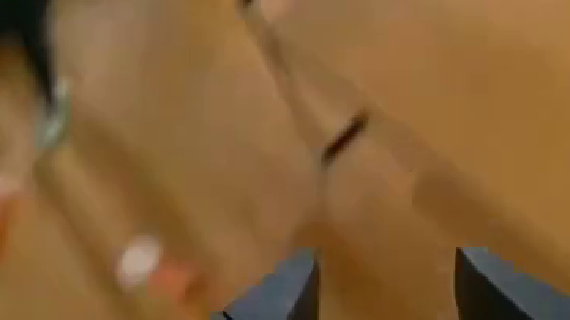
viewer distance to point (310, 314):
8.5 cm
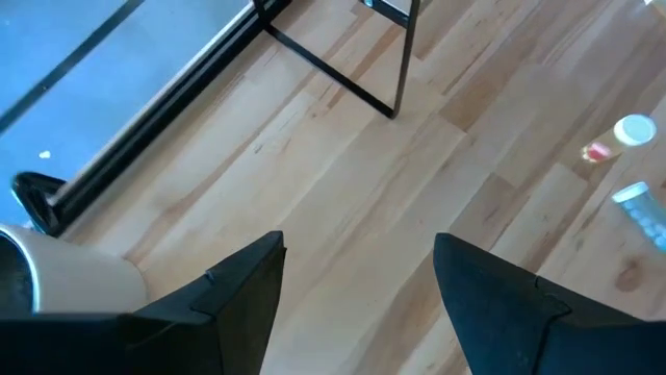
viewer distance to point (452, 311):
9.4 cm
